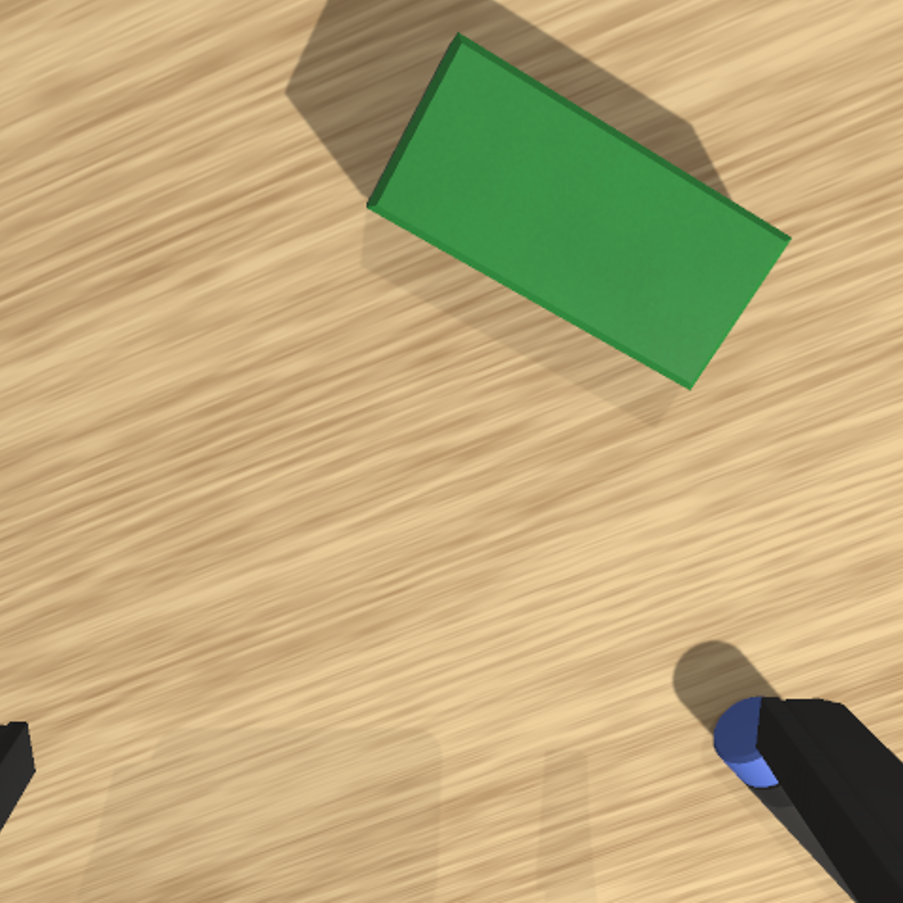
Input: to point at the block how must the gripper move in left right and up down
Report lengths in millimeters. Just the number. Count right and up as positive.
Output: 31, 48
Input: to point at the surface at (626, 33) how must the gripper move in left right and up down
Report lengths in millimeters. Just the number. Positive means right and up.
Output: 42, 79
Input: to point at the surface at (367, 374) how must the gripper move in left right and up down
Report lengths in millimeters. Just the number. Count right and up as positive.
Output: -4, 17
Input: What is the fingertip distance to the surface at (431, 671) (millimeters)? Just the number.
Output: 109
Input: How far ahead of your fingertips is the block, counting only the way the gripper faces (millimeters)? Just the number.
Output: 73
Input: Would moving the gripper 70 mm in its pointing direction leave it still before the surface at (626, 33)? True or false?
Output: true
